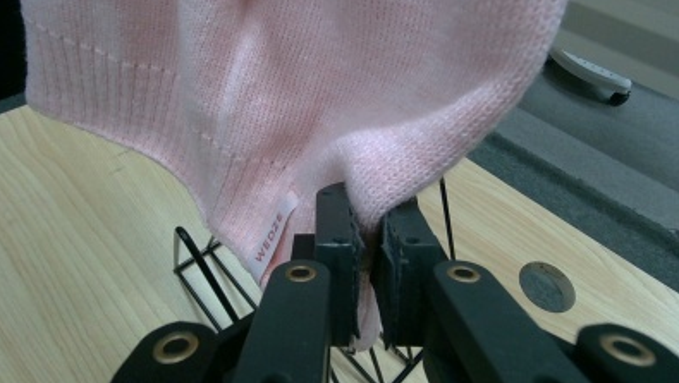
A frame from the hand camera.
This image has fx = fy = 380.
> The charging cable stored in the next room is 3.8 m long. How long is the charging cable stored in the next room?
3.8 m
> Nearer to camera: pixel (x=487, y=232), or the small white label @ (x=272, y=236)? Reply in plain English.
Out of pixel (x=487, y=232) and the small white label @ (x=272, y=236), closest to the camera is the small white label @ (x=272, y=236).
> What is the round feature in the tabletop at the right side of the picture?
A round hole
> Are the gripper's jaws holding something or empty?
The jaws are closed on part of a pink knitted item.
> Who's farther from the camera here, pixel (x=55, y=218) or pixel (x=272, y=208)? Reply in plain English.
Out of pixel (x=55, y=218) and pixel (x=272, y=208), the one further from the camera is pixel (x=55, y=218).
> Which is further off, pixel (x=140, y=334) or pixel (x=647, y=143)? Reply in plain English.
Between pixel (x=140, y=334) and pixel (x=647, y=143), the more distant from the lens is pixel (x=647, y=143).
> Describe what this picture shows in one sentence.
A black gripper holds a pink knitted item above a light wooden table with a black wire rack on it.
